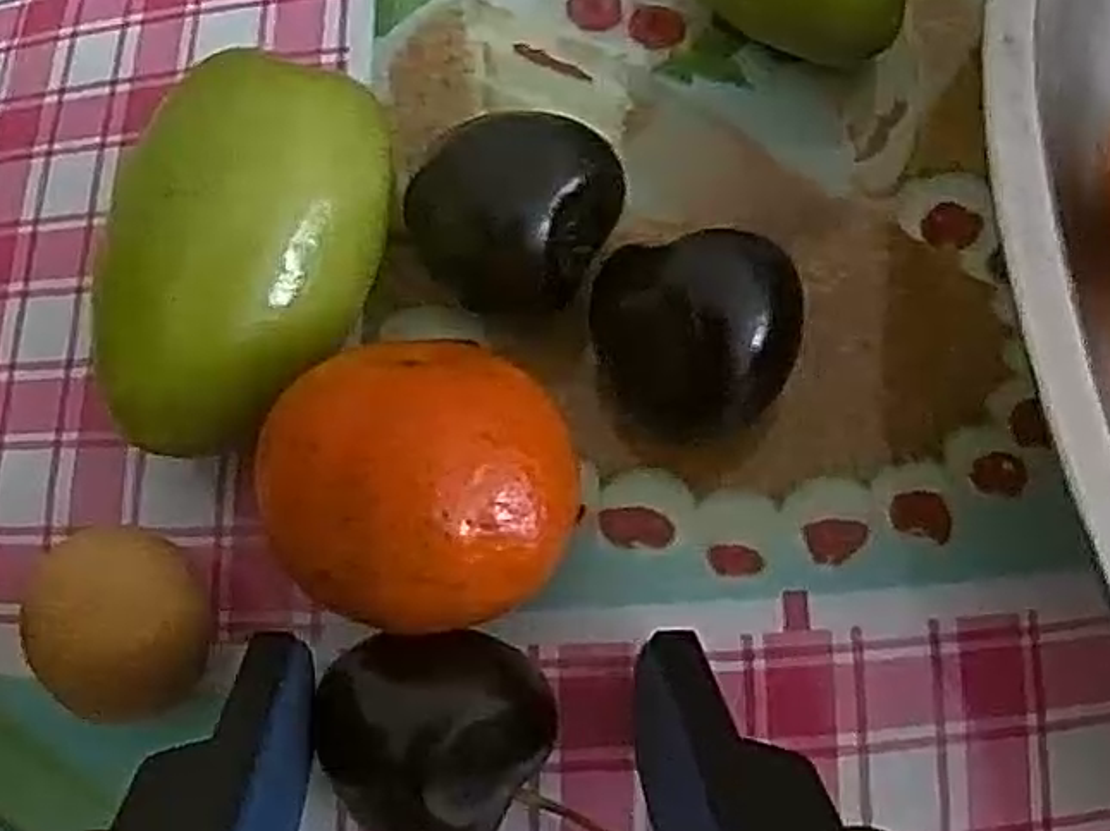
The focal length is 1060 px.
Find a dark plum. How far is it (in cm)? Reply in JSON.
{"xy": [511, 214], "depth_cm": 13.1}
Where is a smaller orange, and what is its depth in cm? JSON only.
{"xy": [415, 470], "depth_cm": 11.1}
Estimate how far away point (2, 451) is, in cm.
15.3
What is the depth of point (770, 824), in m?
0.080
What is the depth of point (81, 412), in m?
0.153
